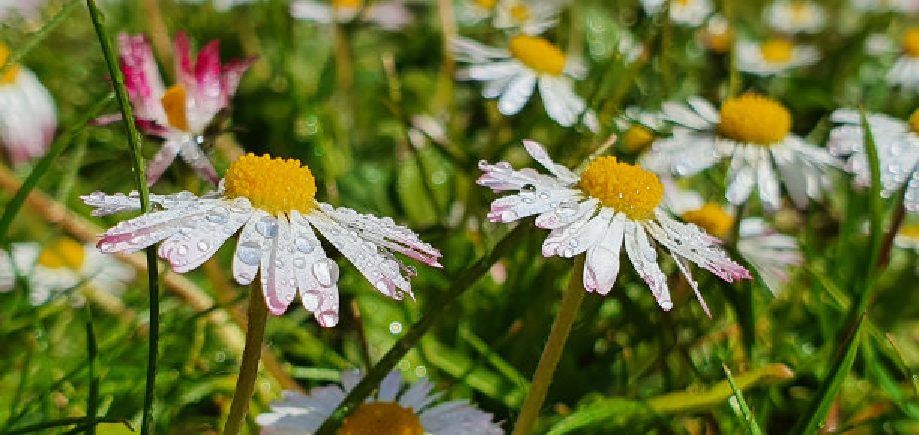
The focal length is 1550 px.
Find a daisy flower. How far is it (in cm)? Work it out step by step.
Position in the image: (269, 236)
Opposite edges: (83, 200), (440, 266)
Apparent size = √((440 - 83)² + (266 - 200)²) = 363 px
True size ≈ 2.4 cm
Depth = focal length · true size / apparent size = 1550 · 2.4 / 363 = 10.2 cm
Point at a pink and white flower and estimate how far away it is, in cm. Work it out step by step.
Position in the image: (605, 222)
Opposite edges: (479, 168), (750, 276)
Apparent size = √((750 - 479)² + (276 - 168)²) = 292 px
True size ≈ 2.1 cm
Depth = focal length · true size / apparent size = 1550 · 2.1 / 292 = 11.1 cm
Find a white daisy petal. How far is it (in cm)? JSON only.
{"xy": [646, 263], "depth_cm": 11.0}
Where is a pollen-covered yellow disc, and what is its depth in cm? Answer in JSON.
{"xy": [272, 183], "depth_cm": 10.7}
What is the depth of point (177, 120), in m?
0.132
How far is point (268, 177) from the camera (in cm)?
10.7
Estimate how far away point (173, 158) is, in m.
0.128
